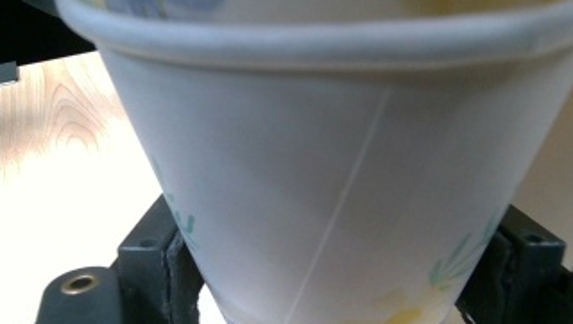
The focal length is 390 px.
### How far is point (x=76, y=188) from where the picture was taken?
Options: 5 in | 9 in
9 in

### Estimate the distance between the camera and point (x=179, y=285).
Options: 3 in | 1 in
3 in

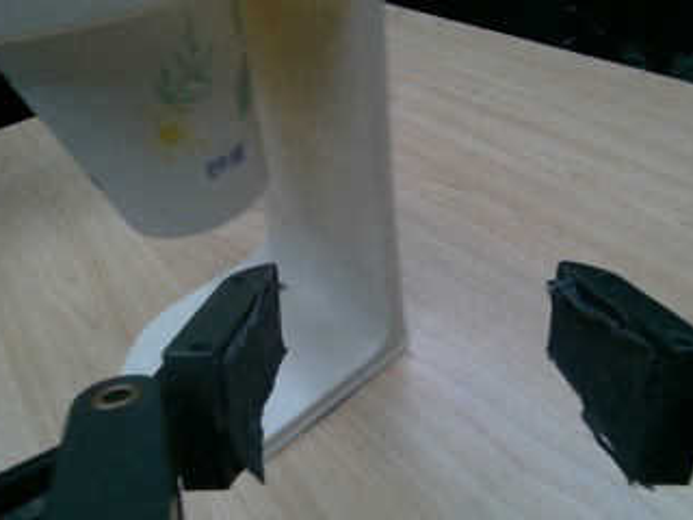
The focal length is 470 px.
### How far is point (x=503, y=70) from where the picture was taken?
Options: 17 in | 9 in
17 in

### Estimate the distance between the camera and point (x=315, y=83).
Options: 10 in | 6 in
6 in

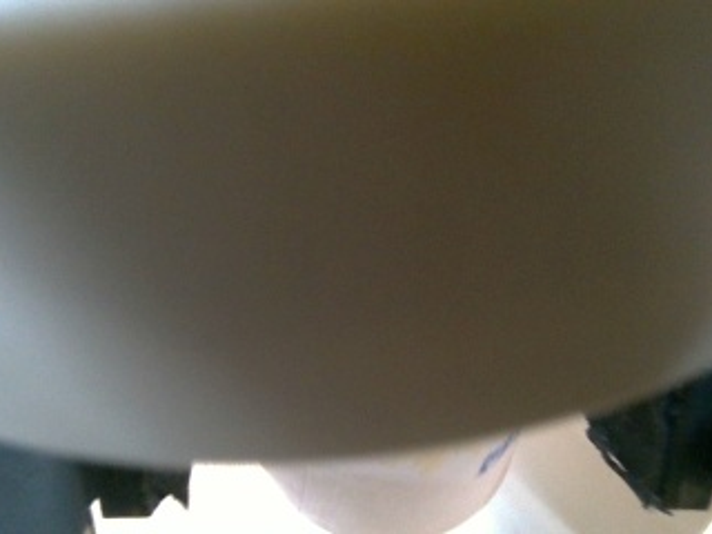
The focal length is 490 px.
### How far is point (x=644, y=421) from where the picture was taken?
Options: 7 in | 3 in | 14 in | 1 in
3 in

### Estimate the distance between the camera and point (x=661, y=403).
Options: 3 in | 2 in
3 in

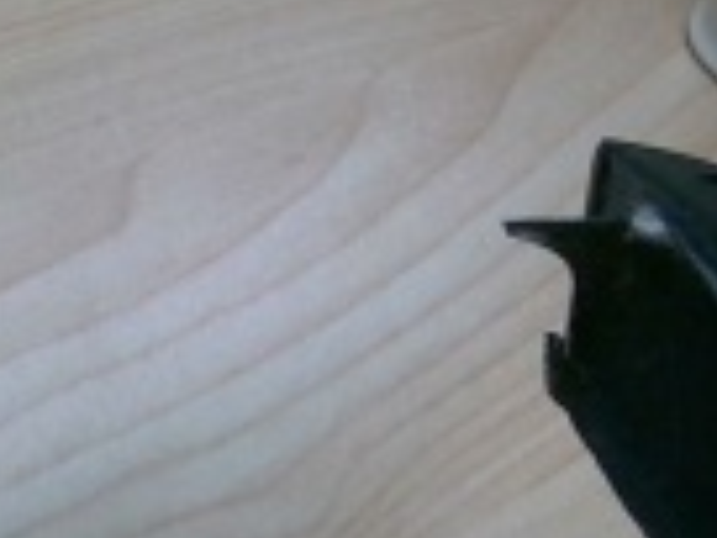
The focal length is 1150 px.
### How far is point (x=2, y=271) from where the picture was taken?
Options: 3 in | 2 in | 7 in | 5 in
7 in

### Estimate the distance between the camera and point (x=260, y=387).
Options: 12 in | 7 in | 5 in
7 in

